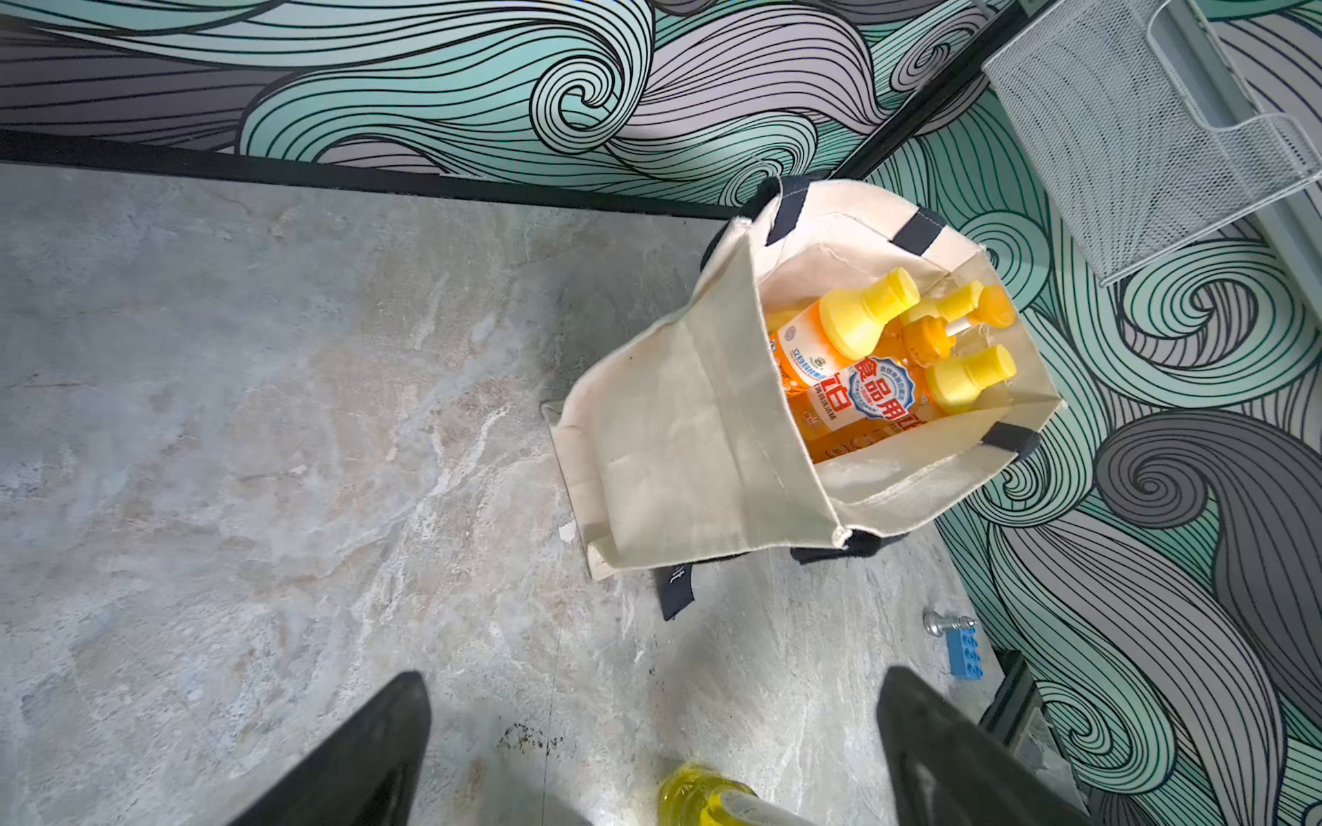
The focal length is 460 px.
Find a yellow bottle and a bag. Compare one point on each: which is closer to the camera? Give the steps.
Yellow bottle: pixel (828, 336), depth ≈ 35.0 cm
Bag: pixel (695, 480), depth ≈ 27.4 cm
Comparison: 27.4 < 35.0
Closer: bag
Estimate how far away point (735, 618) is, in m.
0.448
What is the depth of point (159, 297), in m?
0.298
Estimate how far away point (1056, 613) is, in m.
0.657
